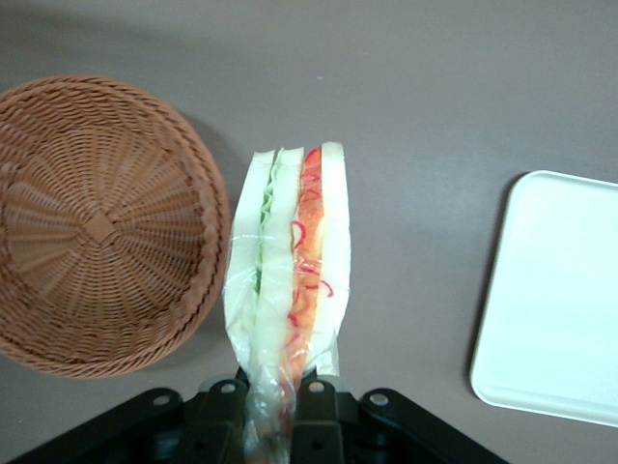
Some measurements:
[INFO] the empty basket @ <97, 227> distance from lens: 15.5 in
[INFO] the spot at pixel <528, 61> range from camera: 15.8 in
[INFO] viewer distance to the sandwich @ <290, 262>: 5.4 in
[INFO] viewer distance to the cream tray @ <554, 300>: 16.4 in
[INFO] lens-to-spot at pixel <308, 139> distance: 16.0 in
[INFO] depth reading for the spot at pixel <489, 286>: 16.5 in
